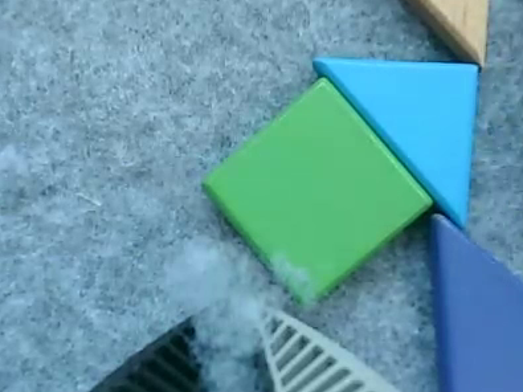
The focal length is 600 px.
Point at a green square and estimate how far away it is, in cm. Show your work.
Pixel: (313, 191)
Opposite edges: (254, 247), (378, 139)
Apparent size = √((378 - 254)² + (247 - 139)²) = 164 px
True size ≈ 3.3 cm
Depth = focal length × true size / apparent size = 600 × 3.3 / 164 = 12.1 cm
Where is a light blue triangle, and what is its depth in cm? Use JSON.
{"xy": [419, 105], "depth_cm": 12.1}
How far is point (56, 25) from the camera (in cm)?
13.8
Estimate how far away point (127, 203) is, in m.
0.134
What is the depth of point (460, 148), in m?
0.120
